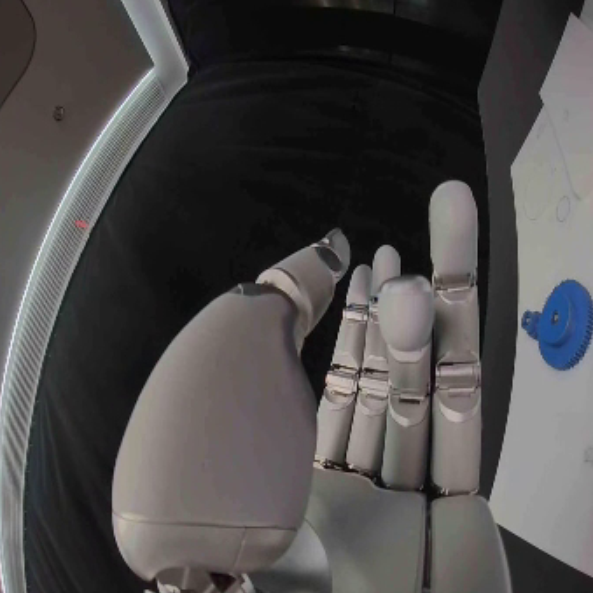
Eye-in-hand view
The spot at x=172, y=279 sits 63.1 centimetres from the camera.
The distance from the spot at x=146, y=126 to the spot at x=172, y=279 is 86.0 centimetres.
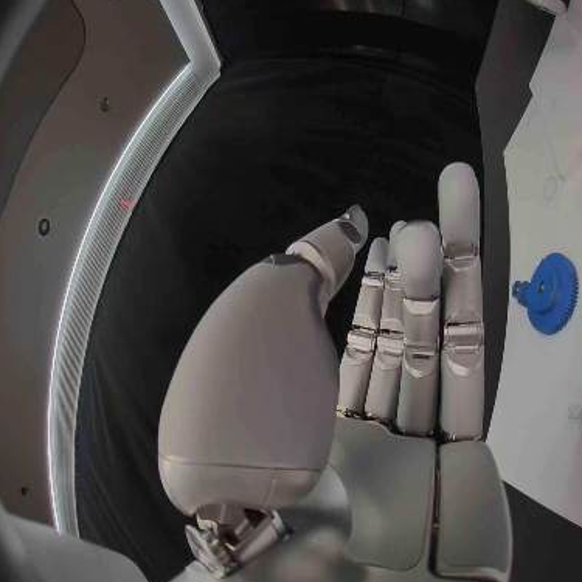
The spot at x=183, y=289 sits 66.0 centimetres from the camera.
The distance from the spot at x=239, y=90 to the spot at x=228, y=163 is 45.9 centimetres.
